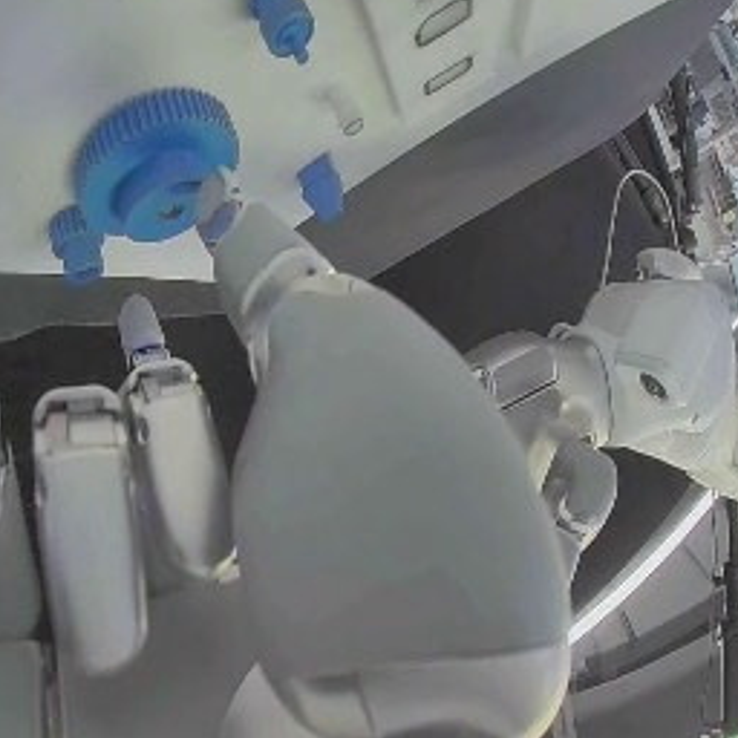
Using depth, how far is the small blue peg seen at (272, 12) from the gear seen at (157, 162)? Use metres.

0.052 m

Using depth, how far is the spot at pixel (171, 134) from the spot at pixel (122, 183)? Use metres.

0.021 m

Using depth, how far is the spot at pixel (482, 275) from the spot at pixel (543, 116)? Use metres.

0.383 m

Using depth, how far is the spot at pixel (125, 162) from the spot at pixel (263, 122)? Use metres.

0.062 m

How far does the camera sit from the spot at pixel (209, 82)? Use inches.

4.0 in

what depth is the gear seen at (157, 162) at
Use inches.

4.0 in

